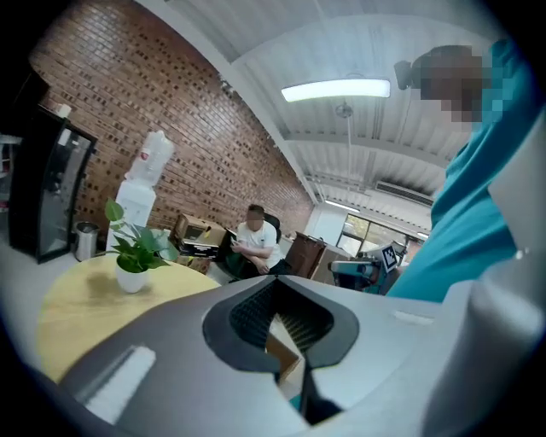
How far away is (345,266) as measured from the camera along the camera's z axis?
10.82 inches

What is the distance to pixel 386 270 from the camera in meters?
0.25
